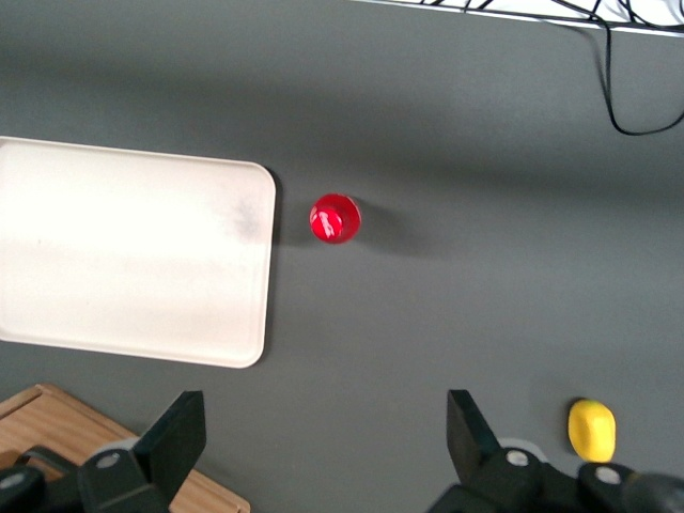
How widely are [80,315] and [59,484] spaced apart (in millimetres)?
537

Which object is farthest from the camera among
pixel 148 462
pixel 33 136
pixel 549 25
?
pixel 33 136

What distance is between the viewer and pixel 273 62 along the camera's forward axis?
0.498 m

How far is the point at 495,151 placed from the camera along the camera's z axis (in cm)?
50.6

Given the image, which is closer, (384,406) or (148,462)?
(148,462)

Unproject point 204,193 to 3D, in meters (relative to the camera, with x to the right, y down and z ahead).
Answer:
(-0.181, -0.080, 0.521)

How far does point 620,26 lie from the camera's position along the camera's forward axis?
0.485 m

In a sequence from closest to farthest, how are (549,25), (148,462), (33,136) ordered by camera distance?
1. (148,462)
2. (549,25)
3. (33,136)

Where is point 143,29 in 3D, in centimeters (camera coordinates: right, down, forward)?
(-24.7, -27.7, 49.6)

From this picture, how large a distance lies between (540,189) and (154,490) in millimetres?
530

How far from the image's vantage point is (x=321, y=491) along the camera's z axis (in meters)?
0.576

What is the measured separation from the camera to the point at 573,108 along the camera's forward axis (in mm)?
498

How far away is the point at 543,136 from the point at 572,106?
4.9 centimetres

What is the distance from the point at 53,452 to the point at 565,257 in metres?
0.644

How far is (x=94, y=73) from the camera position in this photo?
0.504 meters

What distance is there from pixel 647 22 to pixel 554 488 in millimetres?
598

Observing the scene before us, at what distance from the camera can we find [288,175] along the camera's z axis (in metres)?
0.516

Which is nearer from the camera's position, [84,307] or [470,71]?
[470,71]

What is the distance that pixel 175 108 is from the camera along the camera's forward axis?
508 millimetres

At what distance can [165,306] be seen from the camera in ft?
1.782

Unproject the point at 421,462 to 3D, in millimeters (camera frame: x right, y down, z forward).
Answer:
(103, 284, 567)

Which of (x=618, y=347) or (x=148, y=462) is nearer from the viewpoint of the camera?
(x=148, y=462)
